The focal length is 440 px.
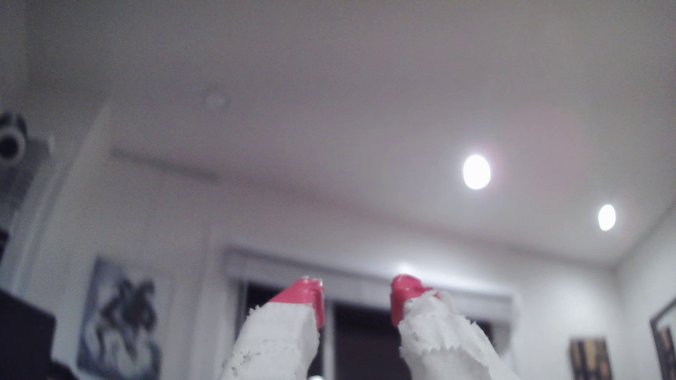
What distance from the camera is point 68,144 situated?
1.270 metres
